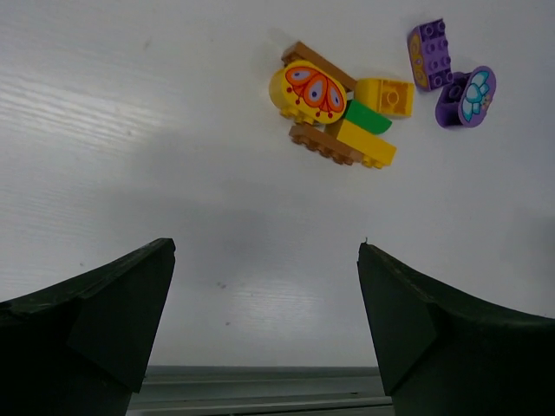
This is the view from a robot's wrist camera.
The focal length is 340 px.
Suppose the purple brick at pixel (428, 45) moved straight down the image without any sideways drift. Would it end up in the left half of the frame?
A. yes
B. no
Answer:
B. no
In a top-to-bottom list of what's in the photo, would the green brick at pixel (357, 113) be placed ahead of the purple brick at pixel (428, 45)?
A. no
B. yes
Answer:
A. no
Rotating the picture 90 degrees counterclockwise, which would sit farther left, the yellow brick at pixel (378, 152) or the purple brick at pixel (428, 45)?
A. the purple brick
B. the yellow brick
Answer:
A. the purple brick
